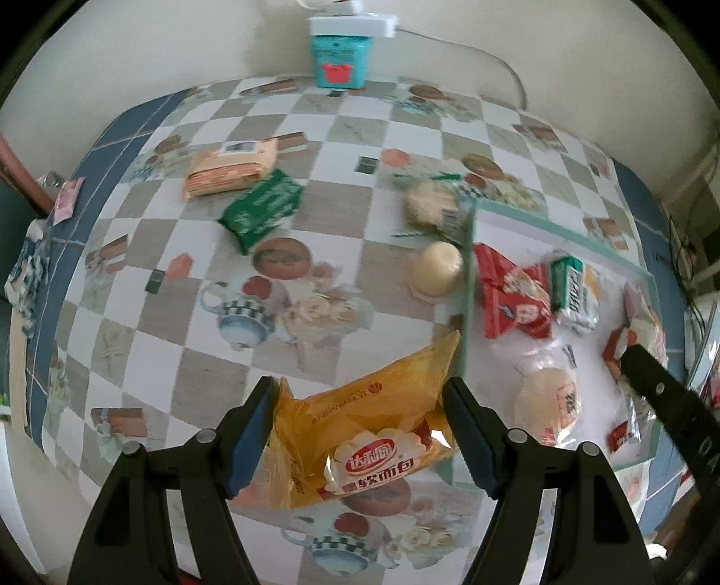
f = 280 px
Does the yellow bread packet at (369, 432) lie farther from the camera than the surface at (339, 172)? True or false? false
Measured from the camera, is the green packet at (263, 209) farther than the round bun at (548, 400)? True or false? true
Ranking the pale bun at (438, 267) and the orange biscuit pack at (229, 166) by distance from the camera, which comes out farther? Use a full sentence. Of the pale bun at (438, 267) and the orange biscuit pack at (229, 166), the camera is farther from the orange biscuit pack.
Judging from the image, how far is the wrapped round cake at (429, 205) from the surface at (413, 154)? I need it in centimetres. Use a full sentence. Going straight from the wrapped round cake at (429, 205) to the surface at (413, 154) covers 9.6 cm.
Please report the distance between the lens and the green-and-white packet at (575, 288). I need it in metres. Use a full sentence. Looking through the camera, the green-and-white packet at (575, 288) is about 0.196 m away.
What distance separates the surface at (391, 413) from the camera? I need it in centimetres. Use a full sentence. The z-distance from the camera to the surface at (391, 413) is 10.2 cm.
